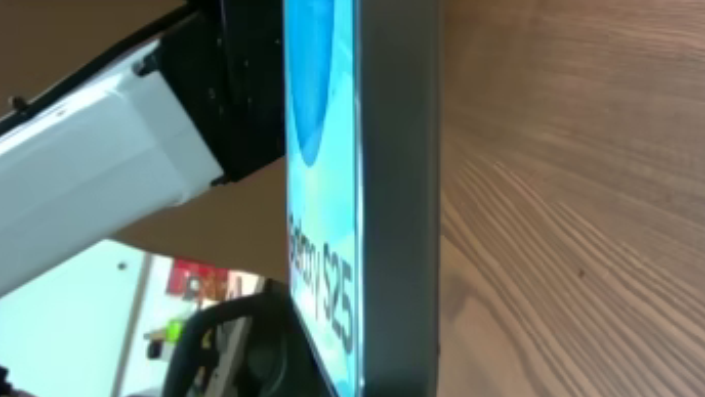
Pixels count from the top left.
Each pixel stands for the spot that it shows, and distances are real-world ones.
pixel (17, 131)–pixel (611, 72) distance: 40 cm
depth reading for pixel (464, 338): 58 cm
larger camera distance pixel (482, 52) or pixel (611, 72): Pixel (482, 52)
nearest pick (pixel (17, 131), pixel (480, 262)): Pixel (17, 131)
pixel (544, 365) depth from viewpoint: 47 cm
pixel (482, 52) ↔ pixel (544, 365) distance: 35 cm
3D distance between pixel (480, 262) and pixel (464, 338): 7 cm
